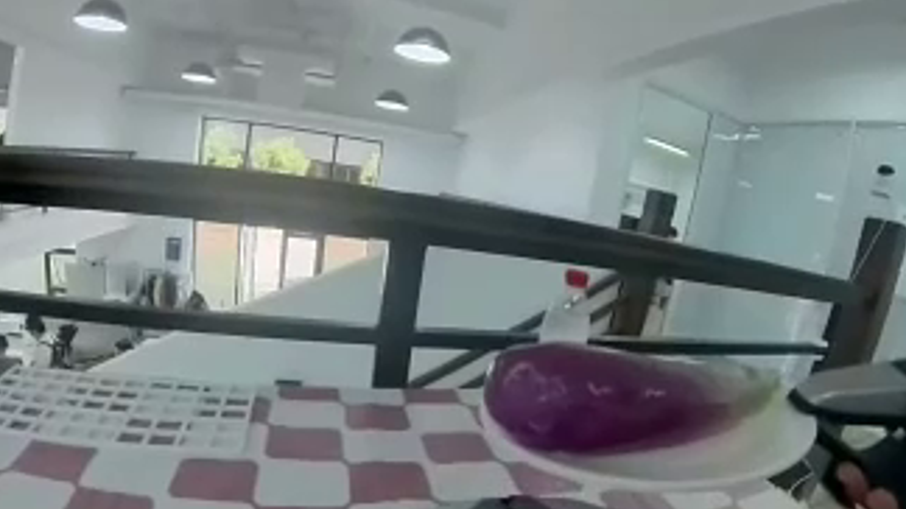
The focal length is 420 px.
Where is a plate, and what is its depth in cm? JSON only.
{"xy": [773, 440], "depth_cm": 16.6}
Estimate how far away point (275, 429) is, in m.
0.46
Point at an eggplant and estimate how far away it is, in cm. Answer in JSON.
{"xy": [555, 395], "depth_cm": 14.7}
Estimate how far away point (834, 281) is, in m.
1.13
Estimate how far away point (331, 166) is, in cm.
571.0
